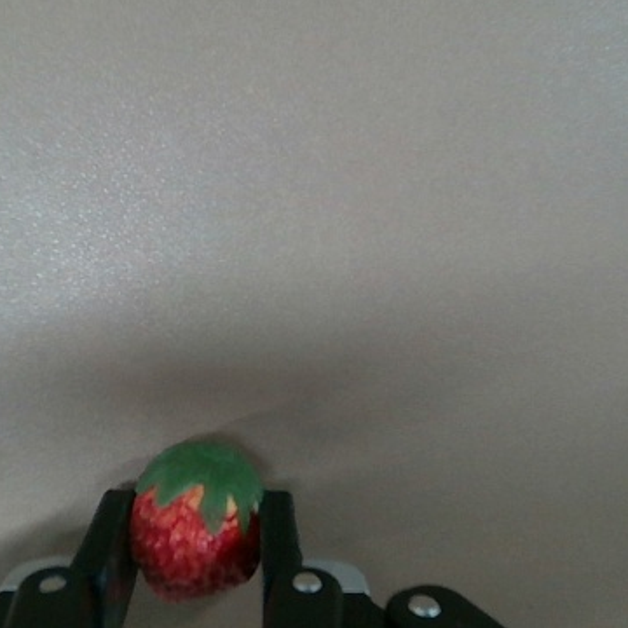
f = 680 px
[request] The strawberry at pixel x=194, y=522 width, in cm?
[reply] About 2.6 cm across.
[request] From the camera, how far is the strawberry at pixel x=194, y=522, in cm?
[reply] I'd say 13.7 cm.
